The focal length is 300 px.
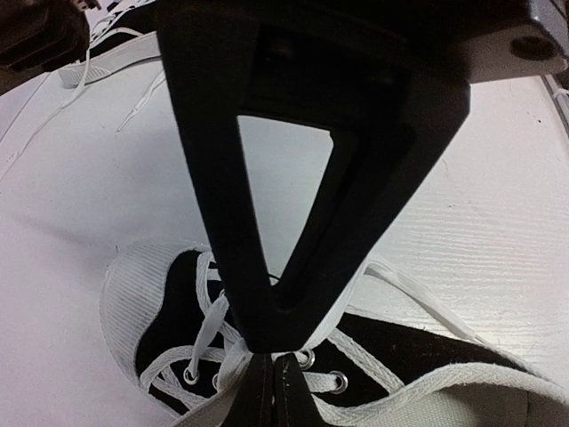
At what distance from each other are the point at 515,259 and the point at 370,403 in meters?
0.15

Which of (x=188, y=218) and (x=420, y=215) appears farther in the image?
(x=188, y=218)

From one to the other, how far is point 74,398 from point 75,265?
0.10m

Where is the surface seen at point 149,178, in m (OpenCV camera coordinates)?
(-0.101, -0.024, 0.226)

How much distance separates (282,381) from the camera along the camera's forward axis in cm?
7.3

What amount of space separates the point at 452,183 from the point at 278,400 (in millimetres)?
186

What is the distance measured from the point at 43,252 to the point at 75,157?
0.10m

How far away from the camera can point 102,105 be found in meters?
0.29

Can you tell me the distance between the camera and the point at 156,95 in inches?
10.96

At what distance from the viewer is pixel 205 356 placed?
11.5 centimetres

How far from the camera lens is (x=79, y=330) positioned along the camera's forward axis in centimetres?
17.3

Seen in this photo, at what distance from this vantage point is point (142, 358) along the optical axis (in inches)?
4.85

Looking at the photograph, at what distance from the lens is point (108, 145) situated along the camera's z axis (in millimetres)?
255

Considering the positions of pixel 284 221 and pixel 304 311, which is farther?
pixel 284 221

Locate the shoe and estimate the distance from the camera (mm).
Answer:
(436, 351), 84 mm

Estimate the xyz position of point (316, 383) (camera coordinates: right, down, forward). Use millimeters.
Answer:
(13, 57, 87)

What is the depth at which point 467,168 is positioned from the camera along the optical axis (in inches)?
7.55

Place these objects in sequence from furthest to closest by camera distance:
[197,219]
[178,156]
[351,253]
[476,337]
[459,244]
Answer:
[178,156]
[197,219]
[459,244]
[476,337]
[351,253]
